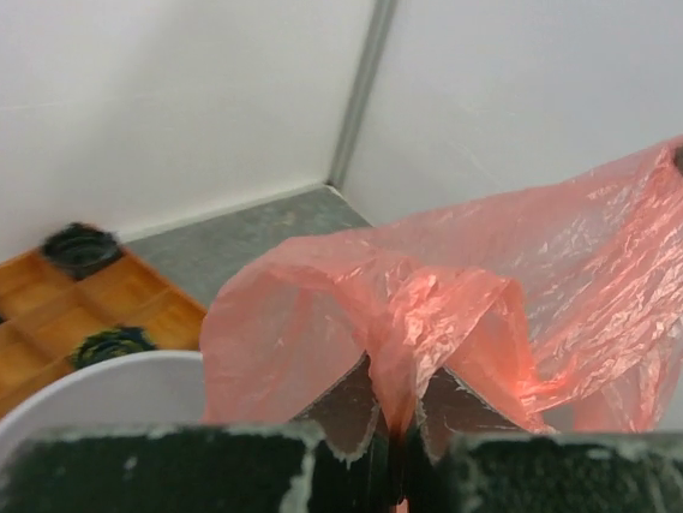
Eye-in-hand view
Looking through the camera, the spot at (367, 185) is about 108 cm away.
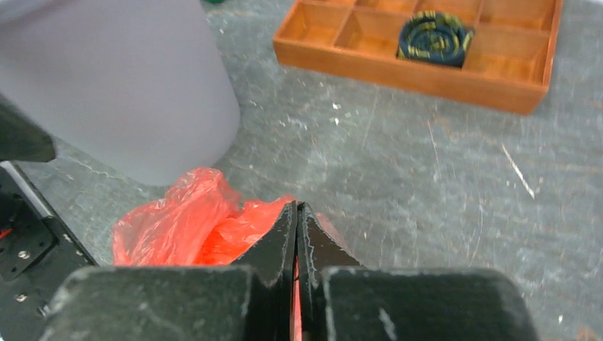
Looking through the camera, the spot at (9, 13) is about 20 cm away.
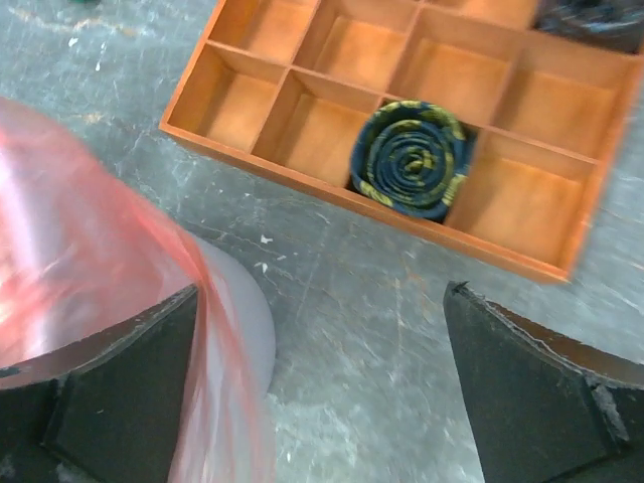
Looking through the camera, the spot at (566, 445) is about 7 cm away.
